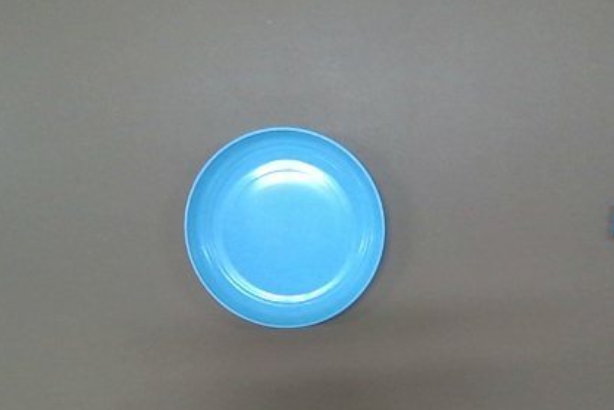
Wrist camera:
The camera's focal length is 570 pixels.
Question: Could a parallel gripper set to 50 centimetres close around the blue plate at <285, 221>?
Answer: yes

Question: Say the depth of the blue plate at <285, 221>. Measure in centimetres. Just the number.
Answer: 57.7

